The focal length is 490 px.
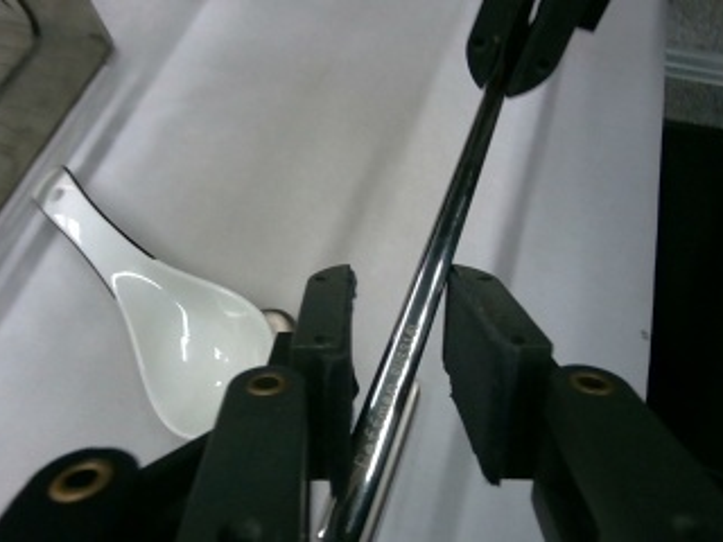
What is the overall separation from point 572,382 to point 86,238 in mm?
162

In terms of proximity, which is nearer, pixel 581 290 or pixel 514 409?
pixel 514 409

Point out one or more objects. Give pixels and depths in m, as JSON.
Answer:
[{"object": "white ceramic spoon", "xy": [175, 328], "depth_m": 0.164}, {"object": "thin shiny steel rod", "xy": [446, 238], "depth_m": 0.101}]

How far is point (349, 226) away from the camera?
0.599 feet

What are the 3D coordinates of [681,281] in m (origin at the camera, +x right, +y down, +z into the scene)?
(0.147, 0.005, 0.225)

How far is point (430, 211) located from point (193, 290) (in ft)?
0.294

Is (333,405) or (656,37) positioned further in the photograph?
(656,37)

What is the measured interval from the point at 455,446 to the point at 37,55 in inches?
8.03

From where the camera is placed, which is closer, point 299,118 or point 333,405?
point 333,405

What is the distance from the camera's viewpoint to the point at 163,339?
16.3 cm

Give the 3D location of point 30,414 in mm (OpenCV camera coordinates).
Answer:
(-106, 46, 156)

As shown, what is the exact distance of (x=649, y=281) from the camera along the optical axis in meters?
0.171

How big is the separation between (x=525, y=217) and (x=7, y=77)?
0.637 ft

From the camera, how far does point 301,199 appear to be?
18.8 centimetres

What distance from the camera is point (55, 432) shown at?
0.153 meters

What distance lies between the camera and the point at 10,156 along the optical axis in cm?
18.3

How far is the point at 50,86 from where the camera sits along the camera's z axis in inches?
7.56

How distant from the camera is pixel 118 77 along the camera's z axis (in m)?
0.217
